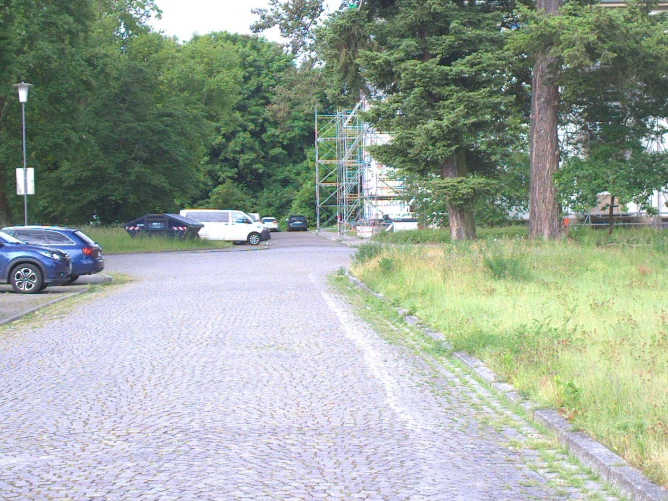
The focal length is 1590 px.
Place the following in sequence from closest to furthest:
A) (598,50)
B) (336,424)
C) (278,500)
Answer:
(278,500)
(336,424)
(598,50)

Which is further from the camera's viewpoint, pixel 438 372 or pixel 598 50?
pixel 598 50

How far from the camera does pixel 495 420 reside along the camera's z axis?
12.4 m

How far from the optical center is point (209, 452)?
411 inches

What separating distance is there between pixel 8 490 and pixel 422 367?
7.73m

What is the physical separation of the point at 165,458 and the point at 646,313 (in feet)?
38.7

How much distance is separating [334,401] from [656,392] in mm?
2821

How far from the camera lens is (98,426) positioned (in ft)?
38.8

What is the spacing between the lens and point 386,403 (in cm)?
1313

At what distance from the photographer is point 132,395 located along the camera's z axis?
1377cm

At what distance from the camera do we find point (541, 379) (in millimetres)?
13765

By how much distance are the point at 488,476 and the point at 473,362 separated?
21.9ft

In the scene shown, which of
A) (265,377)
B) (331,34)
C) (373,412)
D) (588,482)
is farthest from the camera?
(331,34)

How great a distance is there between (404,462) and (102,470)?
1.92 m

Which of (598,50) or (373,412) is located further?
(598,50)

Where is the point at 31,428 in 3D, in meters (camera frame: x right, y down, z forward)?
(-2.25, 1.31, 11.73)

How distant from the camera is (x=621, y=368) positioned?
13651 millimetres

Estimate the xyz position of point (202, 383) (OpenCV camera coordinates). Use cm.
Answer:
(-121, 121, 1458)

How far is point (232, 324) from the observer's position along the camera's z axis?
22.5 metres

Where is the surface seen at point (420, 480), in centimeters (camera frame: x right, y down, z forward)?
(51, 136, 943)

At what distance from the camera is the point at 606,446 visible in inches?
402

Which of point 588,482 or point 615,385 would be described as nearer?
point 588,482

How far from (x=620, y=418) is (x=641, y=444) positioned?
1.07 meters
